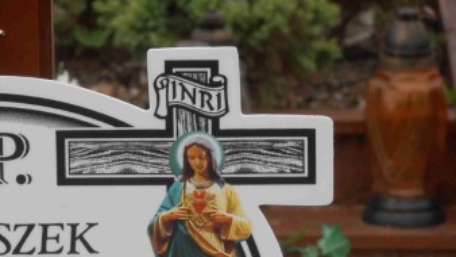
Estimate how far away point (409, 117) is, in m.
6.51
